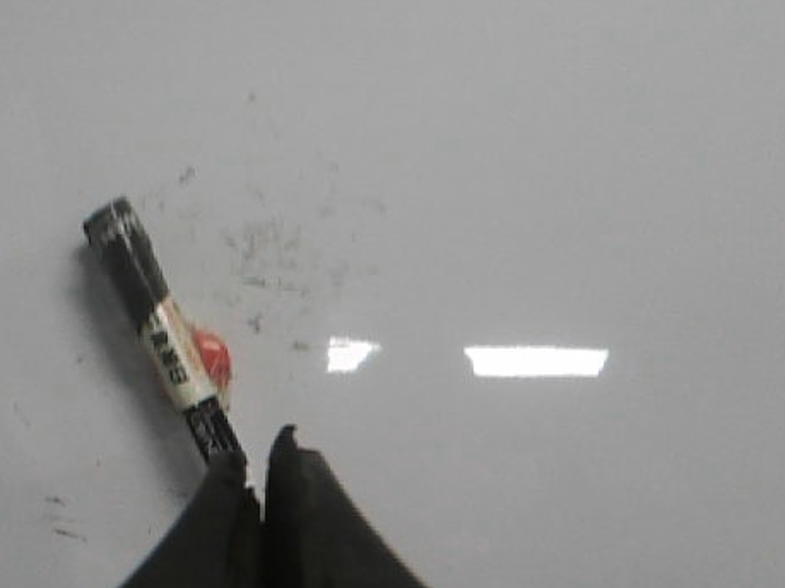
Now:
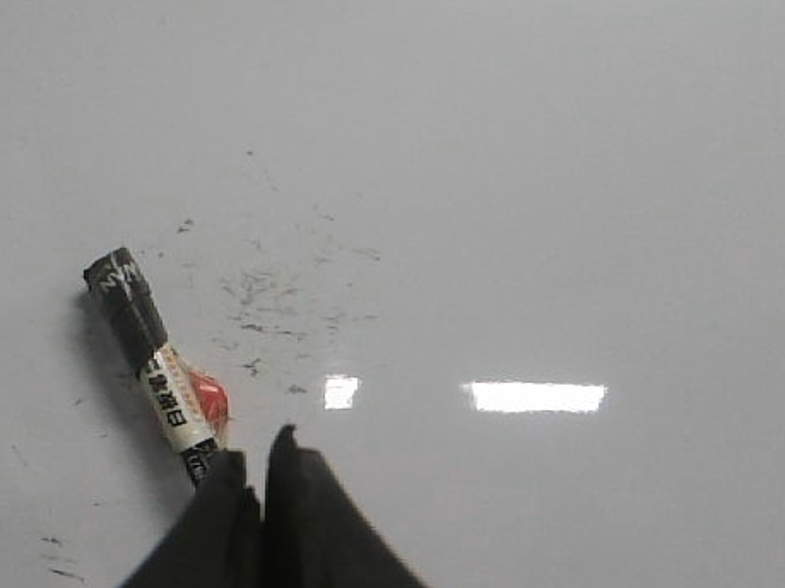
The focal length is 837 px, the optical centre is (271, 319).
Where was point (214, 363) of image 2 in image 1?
[216, 318]
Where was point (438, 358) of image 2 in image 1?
[444, 313]
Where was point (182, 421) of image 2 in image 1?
[184, 379]
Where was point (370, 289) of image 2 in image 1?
[375, 244]
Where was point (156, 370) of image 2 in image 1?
[158, 326]
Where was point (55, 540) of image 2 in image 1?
[58, 500]
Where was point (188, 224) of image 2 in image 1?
[190, 173]
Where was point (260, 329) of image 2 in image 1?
[263, 283]
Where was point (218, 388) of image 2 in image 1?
[220, 346]
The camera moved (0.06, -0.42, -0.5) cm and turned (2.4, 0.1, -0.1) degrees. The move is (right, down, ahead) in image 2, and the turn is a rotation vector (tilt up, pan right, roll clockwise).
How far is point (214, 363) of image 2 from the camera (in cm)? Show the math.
Match in image 1: (216, 318)
Lens distortion: small
Without the rotation = (216, 318) rotated by (-2.4, -0.1, 0.1) degrees = (214, 353)
Disparity in y = 353 - 363 = -10 px
Pixels from centre = 353 - 319 = 34 px
Depth = (focal length * move down - pixels from centre * move ahead) / disparity = (837 * (-0.42) - 34 * (-0.5)) / (-10) = (-351.54 - (-17)) / (-10) = -334.54 / (-10) = 33.5 cm
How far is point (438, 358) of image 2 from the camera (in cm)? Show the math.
Match in image 1: (444, 313)
Lens distortion: small
Without the rotation = (444, 313) rotated by (-2.4, -0.1, 0.1) degrees = (443, 348)
Disparity in y = 348 - 358 = -10 px
Pixels from centre = 348 - 319 = 29 px
Depth = (focal length * move down - pixels from centre * move ahead) / disparity = (837 * (-0.42) - 29 * (-0.5)) / (-10) = (-351.54 - (-14.5)) / (-10) = -337.04 / (-10) = 33.7 cm
